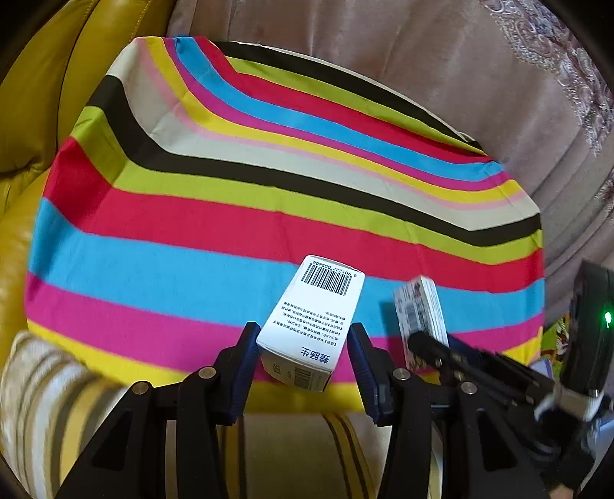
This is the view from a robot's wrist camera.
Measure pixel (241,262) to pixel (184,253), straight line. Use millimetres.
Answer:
53
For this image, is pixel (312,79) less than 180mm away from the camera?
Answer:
no
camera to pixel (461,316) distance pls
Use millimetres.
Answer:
251
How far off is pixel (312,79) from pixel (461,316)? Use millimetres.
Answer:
537
